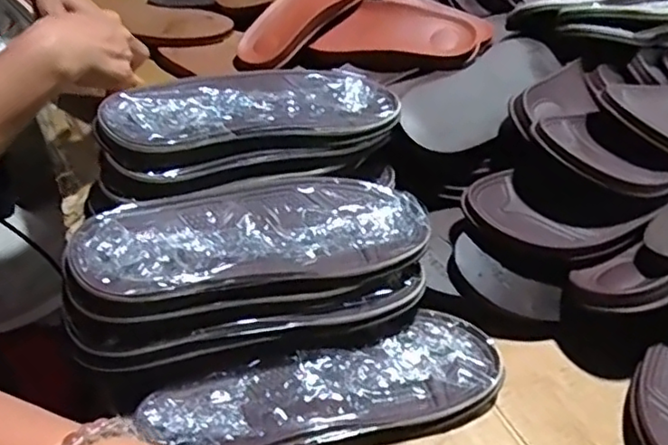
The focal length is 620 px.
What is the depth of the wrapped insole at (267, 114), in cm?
52.8
